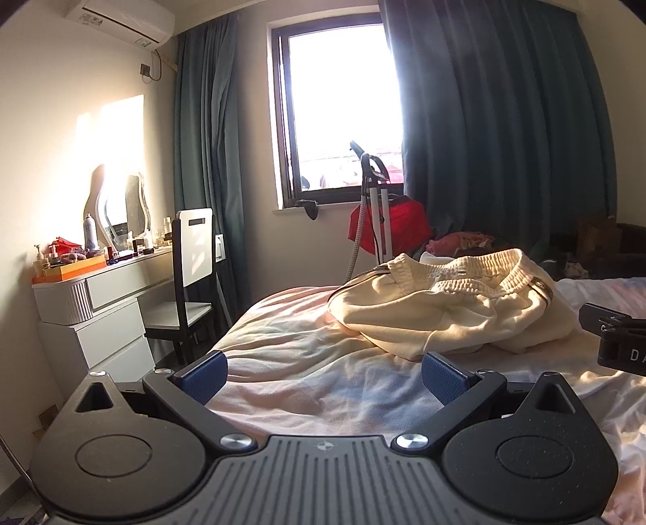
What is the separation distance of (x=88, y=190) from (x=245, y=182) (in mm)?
1021

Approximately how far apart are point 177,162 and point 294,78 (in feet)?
3.267

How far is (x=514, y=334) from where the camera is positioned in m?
0.411

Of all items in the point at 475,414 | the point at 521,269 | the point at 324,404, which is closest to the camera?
the point at 475,414

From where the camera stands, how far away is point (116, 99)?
119.4 centimetres

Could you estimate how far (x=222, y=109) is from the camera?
167.0cm

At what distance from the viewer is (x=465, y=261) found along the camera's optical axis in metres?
0.556

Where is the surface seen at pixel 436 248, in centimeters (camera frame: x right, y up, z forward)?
(55.5, 15.9, 143.0)

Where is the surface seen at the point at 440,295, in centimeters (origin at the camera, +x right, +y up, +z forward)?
(19.9, -2.6, 49.5)

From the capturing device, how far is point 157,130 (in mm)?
1592

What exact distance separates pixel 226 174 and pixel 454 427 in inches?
78.38

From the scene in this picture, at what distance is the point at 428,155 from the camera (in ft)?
4.861

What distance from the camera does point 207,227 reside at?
1428 millimetres

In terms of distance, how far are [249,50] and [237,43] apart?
0.130 meters

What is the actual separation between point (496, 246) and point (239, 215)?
150.1cm

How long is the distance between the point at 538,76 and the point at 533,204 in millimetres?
860

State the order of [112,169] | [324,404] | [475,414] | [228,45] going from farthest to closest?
[228,45]
[112,169]
[324,404]
[475,414]

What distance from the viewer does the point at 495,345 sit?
0.456 meters

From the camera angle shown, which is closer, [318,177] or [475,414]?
[475,414]

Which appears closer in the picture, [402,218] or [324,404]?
[324,404]

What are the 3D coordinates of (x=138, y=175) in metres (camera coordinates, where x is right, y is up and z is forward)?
(-1.087, 0.606, 1.427)

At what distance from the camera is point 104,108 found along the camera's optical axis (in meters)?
1.128

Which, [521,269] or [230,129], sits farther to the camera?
[230,129]
